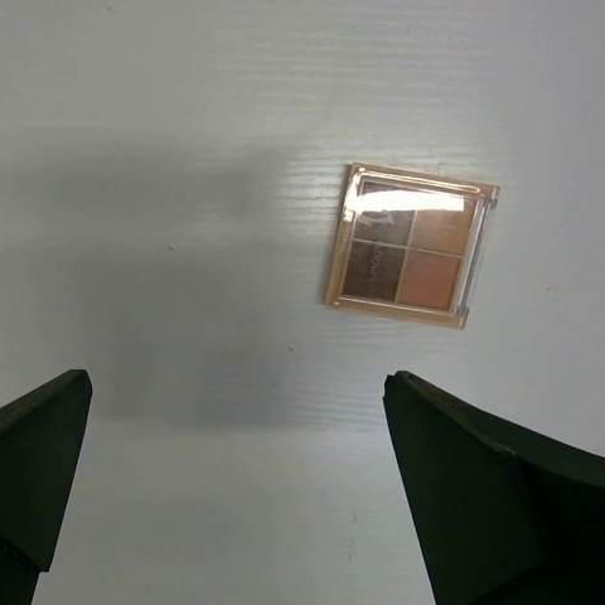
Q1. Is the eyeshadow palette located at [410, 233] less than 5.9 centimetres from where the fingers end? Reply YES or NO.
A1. NO

